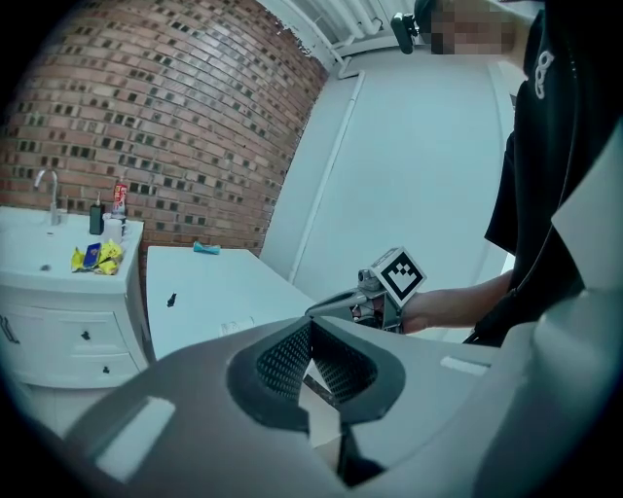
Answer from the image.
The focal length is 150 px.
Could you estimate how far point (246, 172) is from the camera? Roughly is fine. 860 mm.
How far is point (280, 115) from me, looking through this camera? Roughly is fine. 827 mm.
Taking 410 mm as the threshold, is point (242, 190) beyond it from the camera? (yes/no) Yes.
